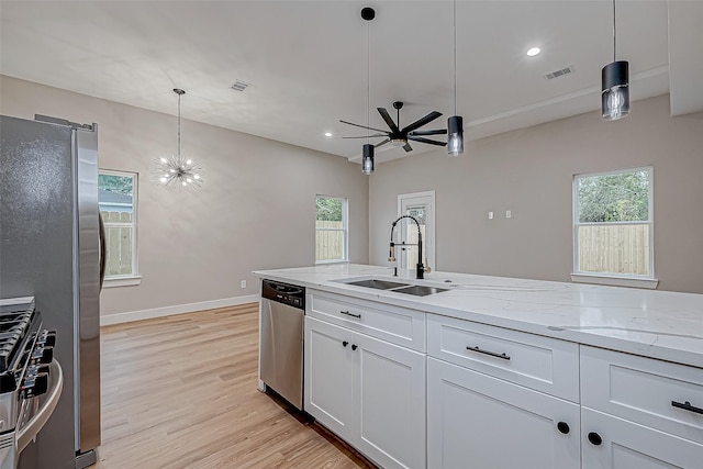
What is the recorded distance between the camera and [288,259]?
19.9 feet

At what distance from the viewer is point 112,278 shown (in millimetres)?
4180

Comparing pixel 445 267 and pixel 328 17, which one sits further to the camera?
pixel 445 267

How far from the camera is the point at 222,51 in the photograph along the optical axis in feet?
10.1

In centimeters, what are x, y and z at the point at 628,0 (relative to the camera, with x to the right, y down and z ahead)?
(207, -174, 240)

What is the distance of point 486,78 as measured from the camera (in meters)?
3.61

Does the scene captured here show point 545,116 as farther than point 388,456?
Yes

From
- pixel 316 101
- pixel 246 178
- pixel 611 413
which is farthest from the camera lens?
pixel 246 178

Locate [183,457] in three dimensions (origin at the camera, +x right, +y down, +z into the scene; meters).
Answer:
(-0.91, 1.21, 1.75)

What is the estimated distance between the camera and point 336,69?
3.42m

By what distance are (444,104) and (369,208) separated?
3523mm

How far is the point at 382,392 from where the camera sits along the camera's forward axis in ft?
5.04

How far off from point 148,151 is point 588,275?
6.24 meters

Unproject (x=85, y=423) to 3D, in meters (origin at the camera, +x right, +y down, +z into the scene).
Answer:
(-1.34, 0.95, 1.63)

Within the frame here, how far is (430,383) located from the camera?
1345 mm

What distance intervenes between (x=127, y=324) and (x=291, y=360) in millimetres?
3266

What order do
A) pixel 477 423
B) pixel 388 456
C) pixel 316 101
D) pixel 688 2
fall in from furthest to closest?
pixel 316 101
pixel 688 2
pixel 388 456
pixel 477 423

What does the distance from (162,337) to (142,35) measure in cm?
306

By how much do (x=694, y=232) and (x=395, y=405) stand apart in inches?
168

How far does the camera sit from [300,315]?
2061 millimetres

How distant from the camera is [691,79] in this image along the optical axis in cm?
297

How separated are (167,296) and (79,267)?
3421mm

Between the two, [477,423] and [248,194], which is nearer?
[477,423]
